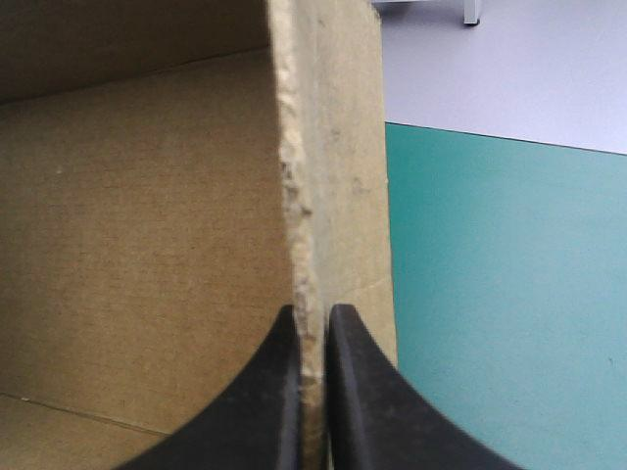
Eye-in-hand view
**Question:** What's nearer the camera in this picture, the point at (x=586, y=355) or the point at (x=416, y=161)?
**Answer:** point at (x=586, y=355)

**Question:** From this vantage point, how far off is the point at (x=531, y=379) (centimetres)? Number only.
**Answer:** 38.9

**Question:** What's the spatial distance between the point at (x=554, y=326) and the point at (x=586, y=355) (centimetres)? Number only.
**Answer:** 3.2

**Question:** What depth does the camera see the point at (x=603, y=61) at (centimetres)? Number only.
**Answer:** 147.8

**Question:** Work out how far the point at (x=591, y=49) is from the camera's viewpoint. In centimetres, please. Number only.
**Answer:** 152.0

